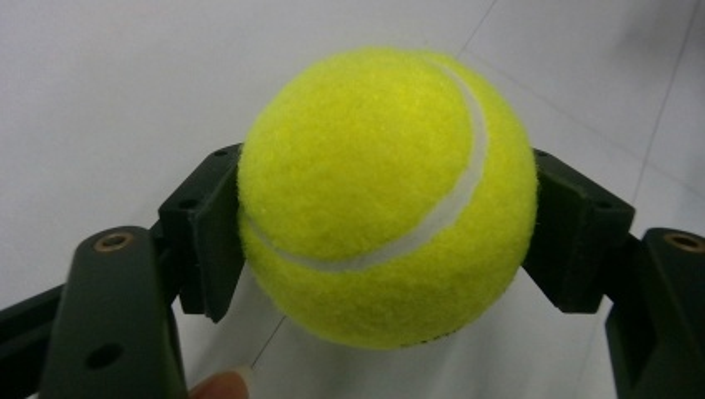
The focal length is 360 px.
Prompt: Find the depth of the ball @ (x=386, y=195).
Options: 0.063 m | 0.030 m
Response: 0.063 m

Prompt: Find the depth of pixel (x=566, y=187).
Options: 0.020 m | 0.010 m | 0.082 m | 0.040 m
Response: 0.082 m

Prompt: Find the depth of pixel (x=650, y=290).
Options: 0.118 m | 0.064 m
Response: 0.064 m

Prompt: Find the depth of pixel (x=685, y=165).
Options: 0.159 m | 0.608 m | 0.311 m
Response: 0.159 m

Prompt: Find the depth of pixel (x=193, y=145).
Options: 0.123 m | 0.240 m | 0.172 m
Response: 0.123 m

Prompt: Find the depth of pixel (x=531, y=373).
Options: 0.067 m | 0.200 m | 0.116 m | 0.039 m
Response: 0.116 m

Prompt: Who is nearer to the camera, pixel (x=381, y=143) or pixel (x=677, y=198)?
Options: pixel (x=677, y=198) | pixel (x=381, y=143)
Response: pixel (x=381, y=143)

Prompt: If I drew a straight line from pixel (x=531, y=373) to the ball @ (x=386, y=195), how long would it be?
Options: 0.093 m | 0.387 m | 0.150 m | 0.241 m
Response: 0.093 m

